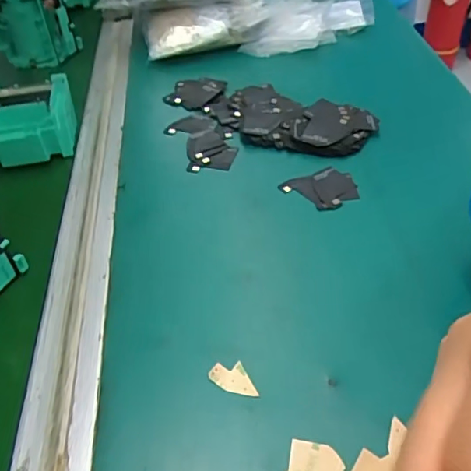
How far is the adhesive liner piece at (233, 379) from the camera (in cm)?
26.1
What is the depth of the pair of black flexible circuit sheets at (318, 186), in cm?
36.2
